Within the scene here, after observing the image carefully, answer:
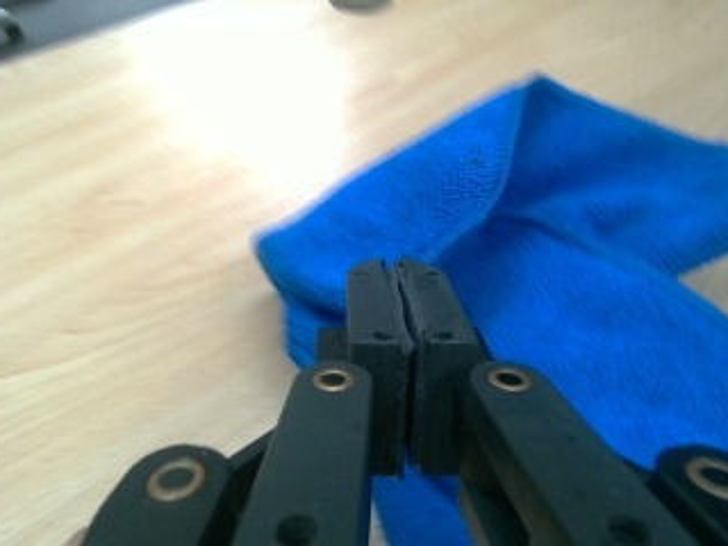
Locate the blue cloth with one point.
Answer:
(590, 260)

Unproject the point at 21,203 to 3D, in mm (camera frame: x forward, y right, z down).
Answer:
(231, -166, -34)

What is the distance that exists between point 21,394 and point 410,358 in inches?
6.27

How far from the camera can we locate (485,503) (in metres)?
0.07

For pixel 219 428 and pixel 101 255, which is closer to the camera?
pixel 219 428

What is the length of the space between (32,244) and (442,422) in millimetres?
213

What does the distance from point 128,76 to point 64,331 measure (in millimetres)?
193

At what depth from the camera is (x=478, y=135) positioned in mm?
185

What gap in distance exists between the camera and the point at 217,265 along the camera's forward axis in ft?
0.69

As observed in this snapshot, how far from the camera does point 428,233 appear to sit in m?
0.18

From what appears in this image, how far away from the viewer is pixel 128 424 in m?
0.16

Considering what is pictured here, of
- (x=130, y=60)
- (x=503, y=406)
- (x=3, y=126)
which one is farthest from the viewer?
(x=130, y=60)

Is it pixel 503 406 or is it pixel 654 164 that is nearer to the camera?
pixel 503 406

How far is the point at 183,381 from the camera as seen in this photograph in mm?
175

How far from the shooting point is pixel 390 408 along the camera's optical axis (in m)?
0.08

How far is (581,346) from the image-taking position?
0.18 m

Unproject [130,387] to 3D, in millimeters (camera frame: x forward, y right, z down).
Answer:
(173, -84, 41)

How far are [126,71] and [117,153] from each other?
8.8 cm
